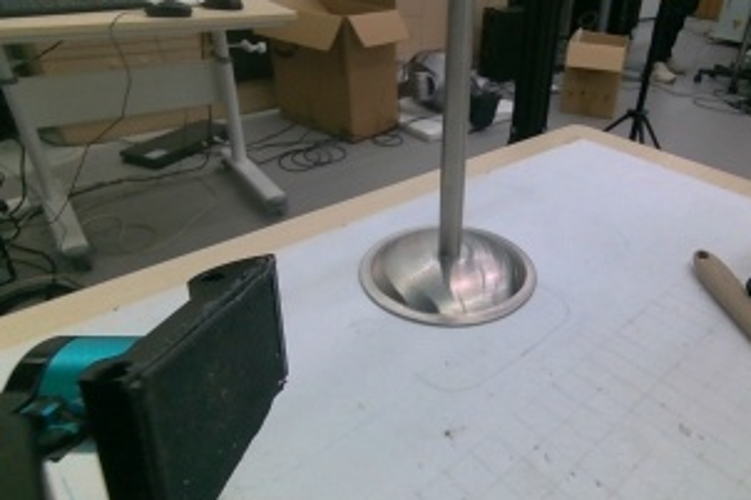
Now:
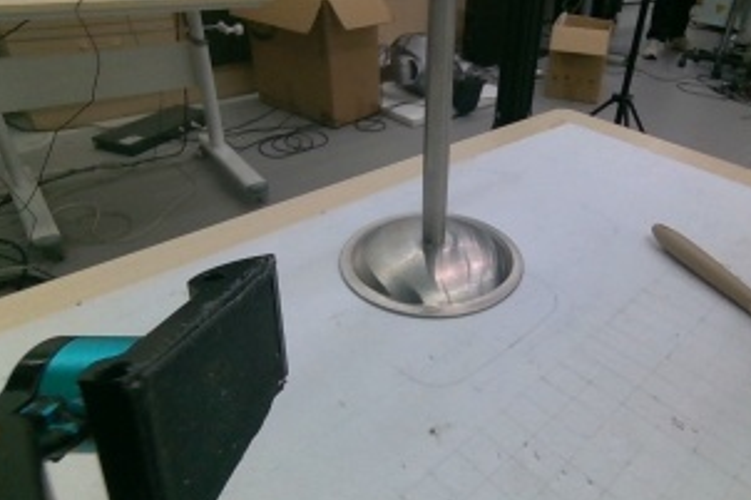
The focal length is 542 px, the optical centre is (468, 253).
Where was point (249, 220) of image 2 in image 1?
[271, 232]
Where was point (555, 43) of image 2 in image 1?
[571, 59]
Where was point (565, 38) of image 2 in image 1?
[581, 54]
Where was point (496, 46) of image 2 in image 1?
[512, 62]
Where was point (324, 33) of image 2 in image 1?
[344, 50]
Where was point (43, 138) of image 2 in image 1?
[73, 152]
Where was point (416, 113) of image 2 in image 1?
[433, 128]
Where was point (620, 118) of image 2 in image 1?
[635, 133]
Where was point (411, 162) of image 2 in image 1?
[428, 177]
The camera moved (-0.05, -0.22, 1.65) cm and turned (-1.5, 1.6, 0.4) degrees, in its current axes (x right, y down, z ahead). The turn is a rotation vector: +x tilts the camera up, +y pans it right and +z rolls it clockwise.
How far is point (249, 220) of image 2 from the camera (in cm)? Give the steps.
Match in image 1: (271, 232)
Lens distortion: small
Corrected for the turn = (271, 232) rotated by (1.5, -1.6, -0.4) degrees = (253, 219)
Disparity in x = 253 - 249 = 4 px, too small to triangulate
Depth by eye: about 48.3 cm
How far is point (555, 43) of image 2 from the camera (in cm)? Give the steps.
Match in image 1: (571, 59)
Lens distortion: small
Corrected for the turn = (571, 59) rotated by (1.5, -1.6, -0.4) degrees = (555, 43)
Disparity in x = 555 - 555 = 0 px, too small to triangulate
Depth by eye: about 264.3 cm
